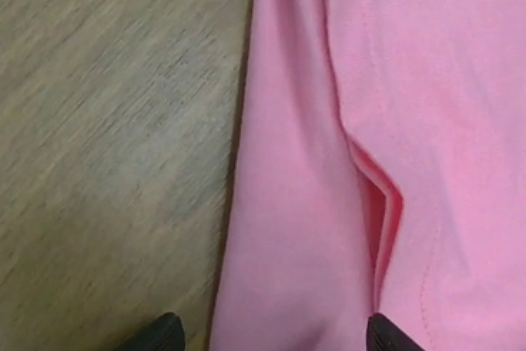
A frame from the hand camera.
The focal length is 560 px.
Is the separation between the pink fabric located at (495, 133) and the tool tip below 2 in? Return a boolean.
false
